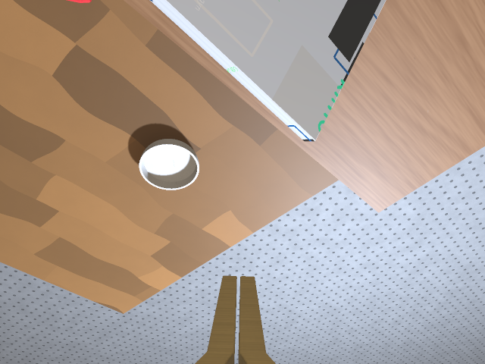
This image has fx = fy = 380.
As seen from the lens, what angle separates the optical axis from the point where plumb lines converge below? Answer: around 42 degrees
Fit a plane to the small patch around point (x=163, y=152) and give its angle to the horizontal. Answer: around 0 degrees
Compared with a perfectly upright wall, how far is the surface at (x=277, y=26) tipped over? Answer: around 46 degrees
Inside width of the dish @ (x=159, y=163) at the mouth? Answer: around 0.048 metres
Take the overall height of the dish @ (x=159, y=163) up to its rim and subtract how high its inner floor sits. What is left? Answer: around 0.008 metres
